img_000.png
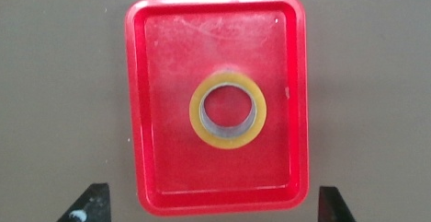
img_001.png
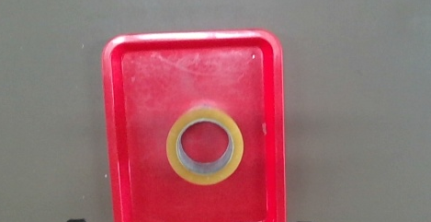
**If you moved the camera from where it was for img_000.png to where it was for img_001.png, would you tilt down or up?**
up

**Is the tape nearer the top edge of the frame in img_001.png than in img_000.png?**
no

